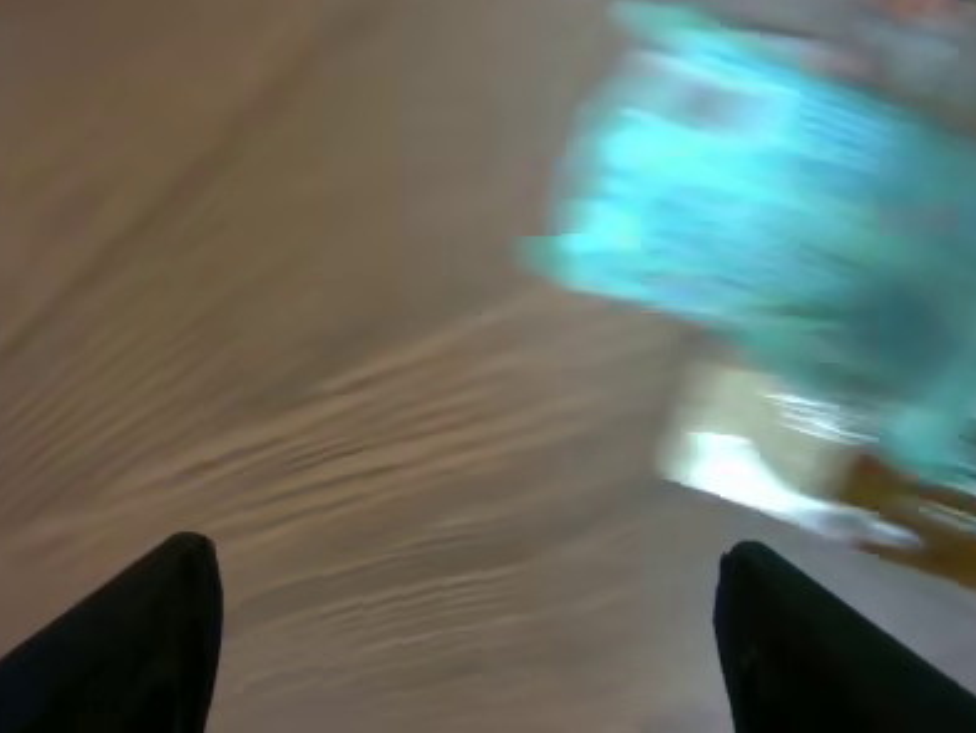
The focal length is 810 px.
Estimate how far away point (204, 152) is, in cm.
31.3
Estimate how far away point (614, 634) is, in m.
0.291
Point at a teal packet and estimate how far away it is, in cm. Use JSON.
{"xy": [776, 212], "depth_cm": 23.8}
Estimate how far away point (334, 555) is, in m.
0.332
